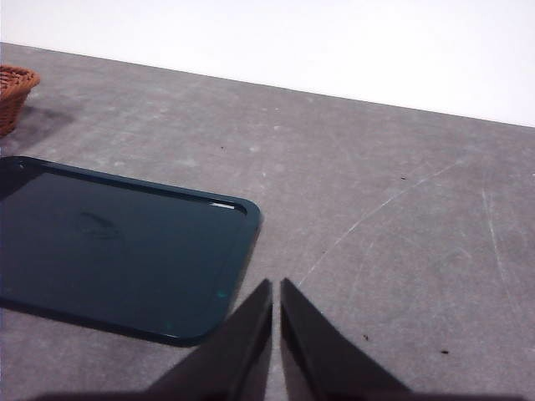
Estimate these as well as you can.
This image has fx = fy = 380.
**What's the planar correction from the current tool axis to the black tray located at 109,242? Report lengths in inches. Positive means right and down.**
[-5.2, 2.7]

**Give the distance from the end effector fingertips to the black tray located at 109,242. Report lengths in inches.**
8.7

